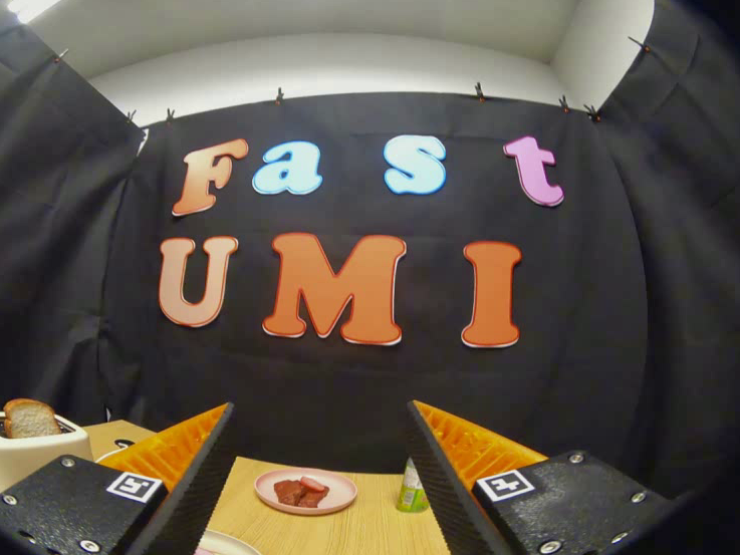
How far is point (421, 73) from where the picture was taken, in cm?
178.6

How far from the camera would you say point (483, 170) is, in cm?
91.9

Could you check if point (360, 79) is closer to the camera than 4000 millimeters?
yes

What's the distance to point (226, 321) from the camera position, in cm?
87.2

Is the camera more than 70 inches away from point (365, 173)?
no

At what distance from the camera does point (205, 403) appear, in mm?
822

